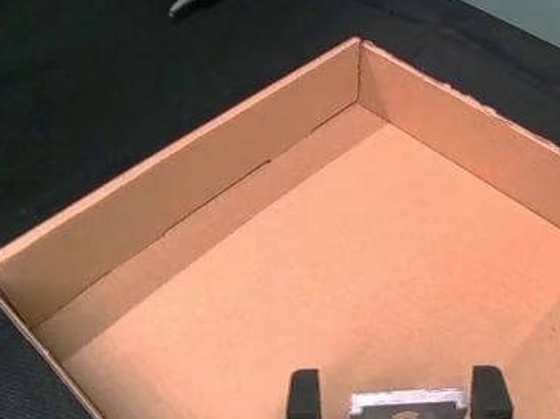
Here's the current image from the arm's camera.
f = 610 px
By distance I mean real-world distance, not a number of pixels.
Measured point to point, the point at [405, 395] and the point at [230, 14] are 29.4 cm apart.
The point at [230, 14] sits deeper in the scene than the point at [40, 267], by 15.9 cm.
Measured from the camera, the point at [405, 395] is 17.5 cm away.
The camera is separated from the point at [56, 131] by 32.7 cm.
From the camera's viewpoint, the farther of the point at [388, 68] and the point at [361, 386] is the point at [388, 68].
The range from the camera to the point at [118, 376] is 23.4 cm.
The direct distance between the point at [361, 386] and the point at [388, 68] works out to 15.7 cm.
